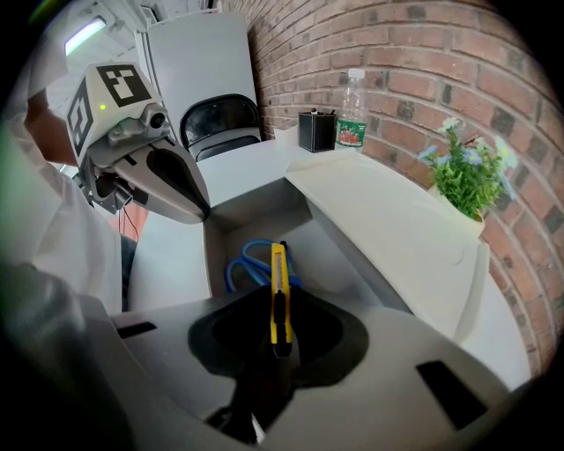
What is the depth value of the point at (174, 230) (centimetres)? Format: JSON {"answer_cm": 21.3}
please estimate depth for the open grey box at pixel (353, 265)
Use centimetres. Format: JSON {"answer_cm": 13.4}
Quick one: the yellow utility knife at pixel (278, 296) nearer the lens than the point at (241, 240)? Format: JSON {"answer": true}
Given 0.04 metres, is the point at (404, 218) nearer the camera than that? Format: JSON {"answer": false}
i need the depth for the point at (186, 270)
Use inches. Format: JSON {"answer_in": 6.2}
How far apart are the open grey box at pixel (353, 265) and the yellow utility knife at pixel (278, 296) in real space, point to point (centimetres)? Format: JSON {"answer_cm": 9.0}
